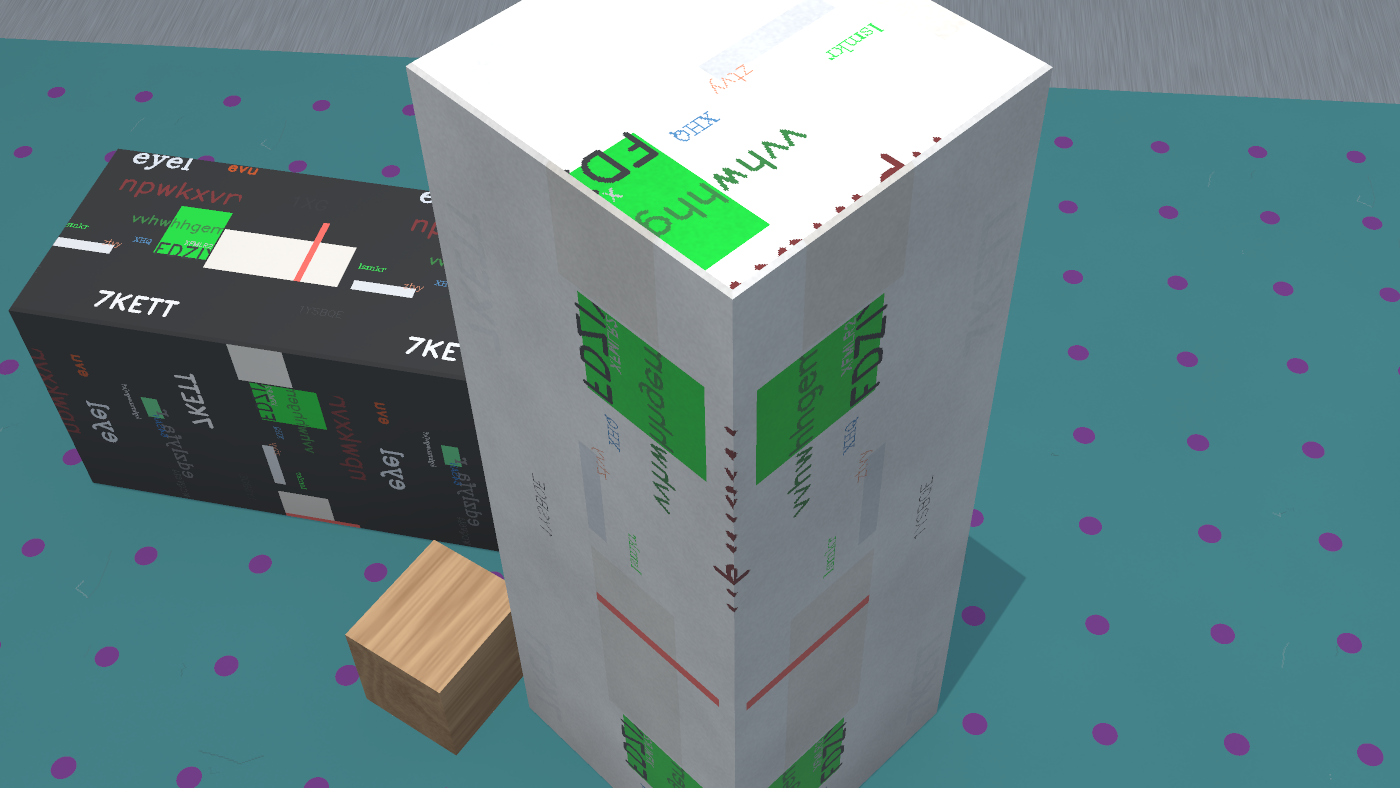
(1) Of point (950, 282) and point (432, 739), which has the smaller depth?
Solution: point (950, 282)
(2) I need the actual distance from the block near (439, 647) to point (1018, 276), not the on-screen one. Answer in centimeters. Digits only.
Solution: 23
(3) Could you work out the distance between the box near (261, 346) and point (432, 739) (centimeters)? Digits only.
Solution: 11
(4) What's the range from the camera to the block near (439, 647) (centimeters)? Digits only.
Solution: 40
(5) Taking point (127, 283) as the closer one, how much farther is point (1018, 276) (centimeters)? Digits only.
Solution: 10
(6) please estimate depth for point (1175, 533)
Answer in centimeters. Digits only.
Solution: 46
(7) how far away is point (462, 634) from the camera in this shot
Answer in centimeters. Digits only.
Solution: 40
